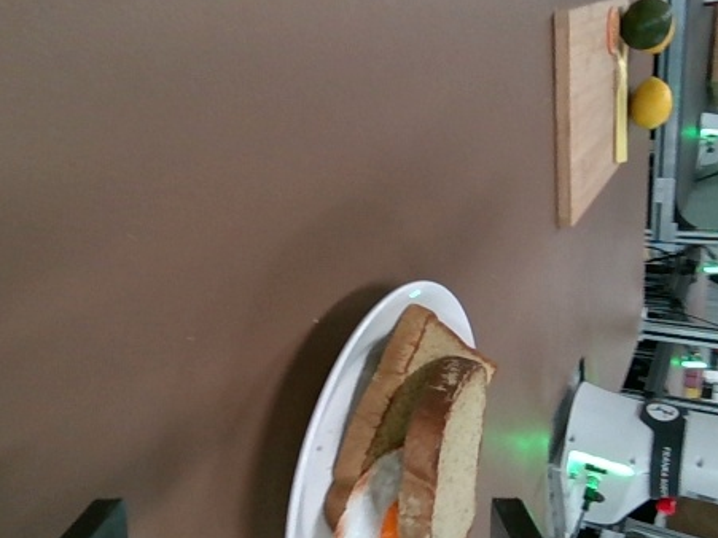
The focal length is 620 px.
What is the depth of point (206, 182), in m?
0.250
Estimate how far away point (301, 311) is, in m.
0.313
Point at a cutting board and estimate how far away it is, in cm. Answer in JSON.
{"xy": [586, 66], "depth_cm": 71.2}
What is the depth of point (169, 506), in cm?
24.9
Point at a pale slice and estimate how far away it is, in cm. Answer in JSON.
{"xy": [444, 435], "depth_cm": 30.7}
